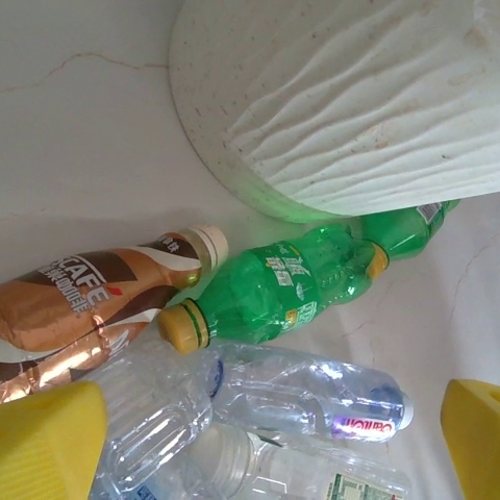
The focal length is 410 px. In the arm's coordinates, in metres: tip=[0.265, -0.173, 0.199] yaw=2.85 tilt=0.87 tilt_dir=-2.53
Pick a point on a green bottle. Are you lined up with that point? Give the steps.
Green bottle: at (276, 291)
Spot straight below the gripper: (111, 364)
Gap right in the image ≈ 0.094 m
Gap up in the image ≈ 0.040 m
Image right, in the arm's axes = (cos(yaw), sin(yaw)) = (cos(2.85), sin(2.85)) = (-0.958, 0.287)
Image up, in the arm's axes = (-sin(yaw), cos(yaw)) = (-0.287, -0.958)
Move = gap right · image right + gap up · image up = 0.094 · (-0.958, 0.287) + 0.040 · (-0.287, -0.958) = (-0.102, -0.011) m
Target = tip + move = (0.265, -0.173) + (-0.102, -0.011) = (0.163, -0.184) m
Length of the move = √((-0.102)² + (-0.011)²) = 0.103 m
Lined up (within 0.02 m)? 0.103 ≥ 0.02, so no
